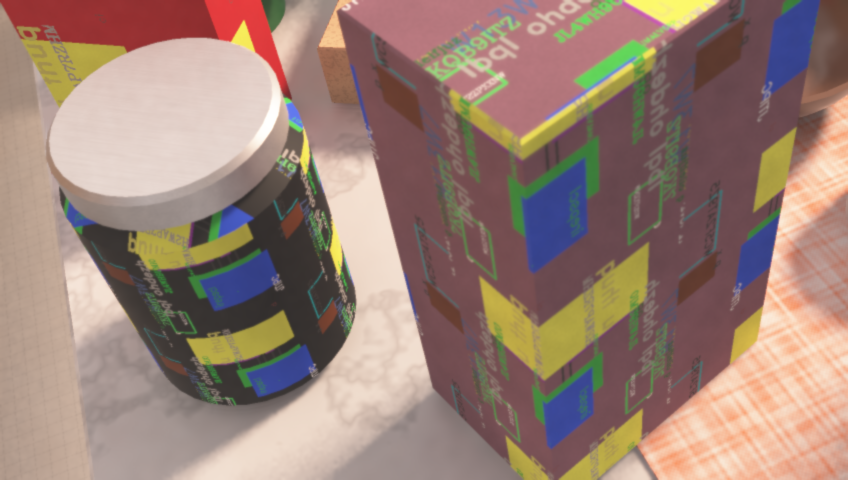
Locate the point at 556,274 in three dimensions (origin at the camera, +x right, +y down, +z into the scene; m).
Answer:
(0.032, 0.008, 0.246)

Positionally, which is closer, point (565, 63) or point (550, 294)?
point (565, 63)

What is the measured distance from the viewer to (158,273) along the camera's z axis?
1.039ft

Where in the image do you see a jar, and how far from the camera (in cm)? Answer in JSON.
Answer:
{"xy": [206, 217], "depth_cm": 30.9}

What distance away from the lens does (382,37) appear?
0.769ft

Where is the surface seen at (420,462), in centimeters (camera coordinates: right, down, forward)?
(-0.1, 7.7, 35.7)

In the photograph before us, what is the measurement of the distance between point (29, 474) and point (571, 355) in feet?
4.433

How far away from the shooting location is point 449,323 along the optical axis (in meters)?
0.313

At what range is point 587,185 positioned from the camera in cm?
23.2

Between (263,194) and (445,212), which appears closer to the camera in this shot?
(445,212)

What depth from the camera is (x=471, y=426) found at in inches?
14.19

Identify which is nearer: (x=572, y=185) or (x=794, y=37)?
(x=572, y=185)

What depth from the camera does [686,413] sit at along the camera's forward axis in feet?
1.159

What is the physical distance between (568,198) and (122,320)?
247 millimetres

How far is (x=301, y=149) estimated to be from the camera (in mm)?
329

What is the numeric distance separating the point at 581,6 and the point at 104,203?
5.96 inches

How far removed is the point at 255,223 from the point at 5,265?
154.9 centimetres

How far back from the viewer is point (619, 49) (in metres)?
0.220
